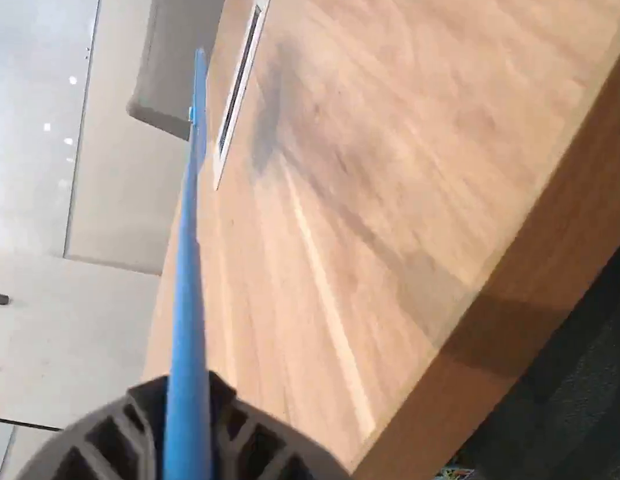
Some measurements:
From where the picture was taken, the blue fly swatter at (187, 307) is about 13.1 centimetres away.
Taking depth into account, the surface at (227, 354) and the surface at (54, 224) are 309.9 centimetres apart.
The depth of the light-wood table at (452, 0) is 21.3 centimetres.
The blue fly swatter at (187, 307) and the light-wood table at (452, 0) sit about 15.5 centimetres from each other.
